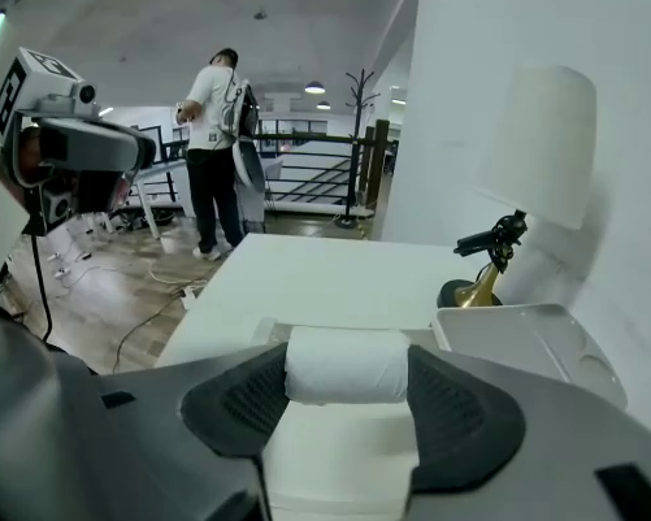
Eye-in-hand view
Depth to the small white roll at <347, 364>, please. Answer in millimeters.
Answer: 85 millimeters
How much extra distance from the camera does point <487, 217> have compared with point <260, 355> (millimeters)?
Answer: 305 millimeters
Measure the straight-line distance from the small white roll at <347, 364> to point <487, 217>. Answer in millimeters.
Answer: 519 millimeters
